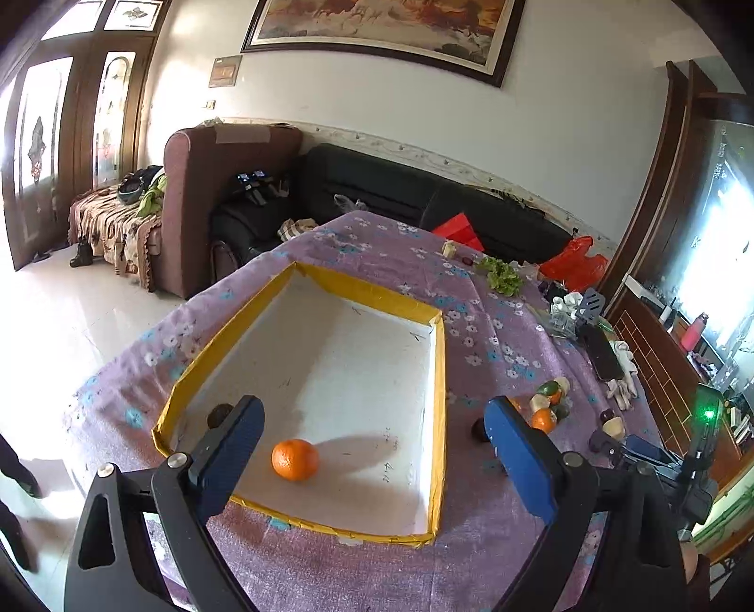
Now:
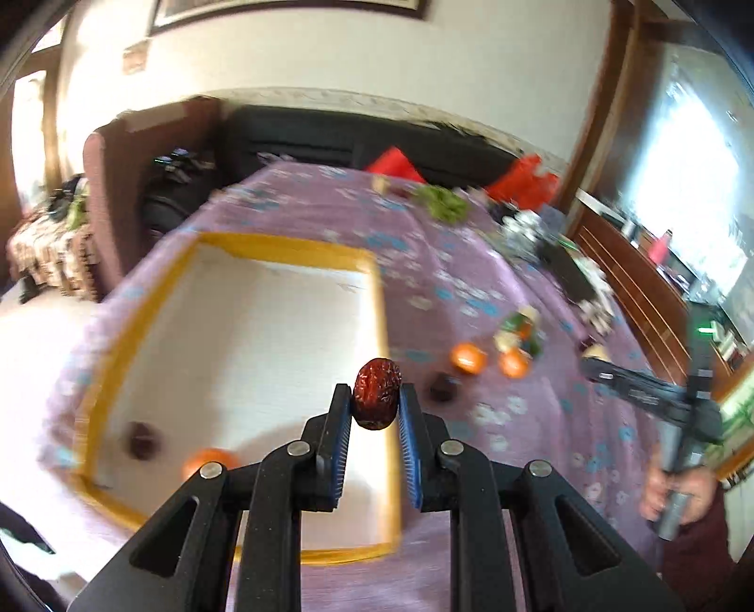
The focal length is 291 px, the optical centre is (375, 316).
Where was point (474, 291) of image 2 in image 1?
[518, 358]
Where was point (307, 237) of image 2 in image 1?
[384, 286]
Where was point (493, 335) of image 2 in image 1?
[528, 396]
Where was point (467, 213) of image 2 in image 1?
[521, 288]
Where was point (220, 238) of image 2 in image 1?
[312, 270]
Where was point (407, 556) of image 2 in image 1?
[437, 555]
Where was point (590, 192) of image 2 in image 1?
[634, 275]
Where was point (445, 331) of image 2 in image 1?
[490, 386]
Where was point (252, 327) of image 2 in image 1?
[335, 352]
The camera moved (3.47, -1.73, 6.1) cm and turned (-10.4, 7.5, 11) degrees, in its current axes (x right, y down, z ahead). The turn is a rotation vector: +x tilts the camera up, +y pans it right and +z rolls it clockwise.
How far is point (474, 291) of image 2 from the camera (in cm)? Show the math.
In image 1: (518, 358)
Lens distortion: too large to triangulate
Estimated depth ≈ 40.6 cm
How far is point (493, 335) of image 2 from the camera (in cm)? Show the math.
In image 1: (528, 396)
Lens distortion: too large to triangulate
Estimated depth ≈ 34.6 cm
